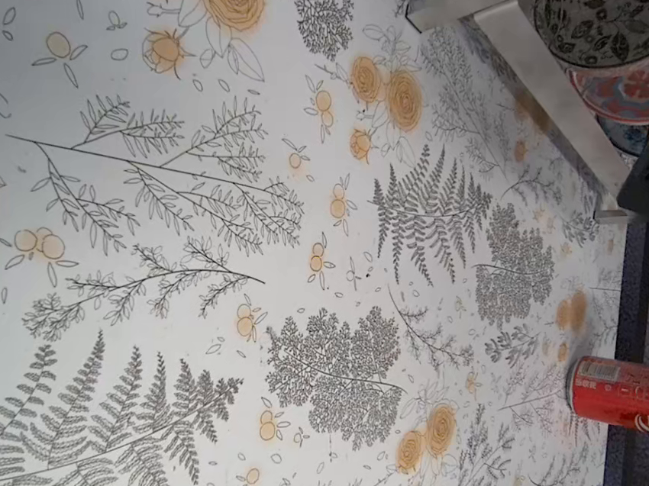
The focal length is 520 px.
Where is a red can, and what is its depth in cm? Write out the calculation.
Position in the image: (645, 398)
Edge pixels: (631, 428), (642, 365)
Size in the image = √((642 - 631)² + (428 - 365)²) = 64 px
Actual size ≈ 6.1 cm
Depth = focal length · actual size / size in the image = 520 · 6.1 / 64 = 49.6 cm
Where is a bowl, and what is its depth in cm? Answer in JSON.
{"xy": [609, 14], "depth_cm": 41.1}
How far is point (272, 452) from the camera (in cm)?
29.8
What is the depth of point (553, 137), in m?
0.521
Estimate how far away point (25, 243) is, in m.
0.207
